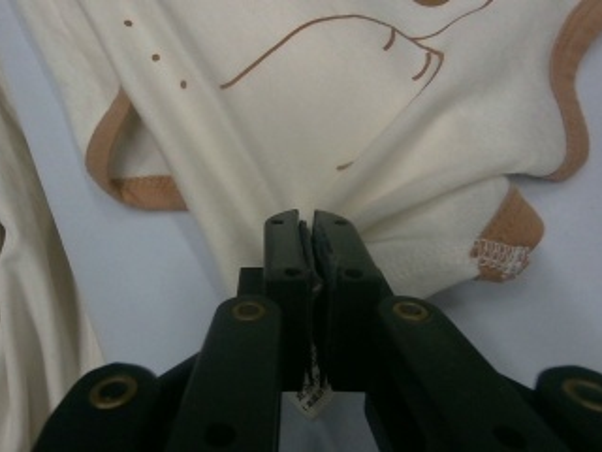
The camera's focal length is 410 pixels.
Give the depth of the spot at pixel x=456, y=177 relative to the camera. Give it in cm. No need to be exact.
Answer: Along the camera's viewing axis, the spot at pixel x=456, y=177 is 11 cm out.
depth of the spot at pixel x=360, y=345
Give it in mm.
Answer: The camera sees the spot at pixel x=360, y=345 at a depth of 78 mm.
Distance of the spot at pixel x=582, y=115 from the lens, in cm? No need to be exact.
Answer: Seen from the camera, the spot at pixel x=582, y=115 lies at a depth of 14 cm.
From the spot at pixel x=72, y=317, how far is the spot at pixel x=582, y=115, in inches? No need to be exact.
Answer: The straight-line distance between the spot at pixel x=72, y=317 and the spot at pixel x=582, y=115 is 7 in.
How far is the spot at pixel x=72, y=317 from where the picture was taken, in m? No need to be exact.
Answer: In this image, the depth of the spot at pixel x=72, y=317 is roughly 0.15 m.
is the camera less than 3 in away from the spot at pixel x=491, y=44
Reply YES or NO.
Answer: NO
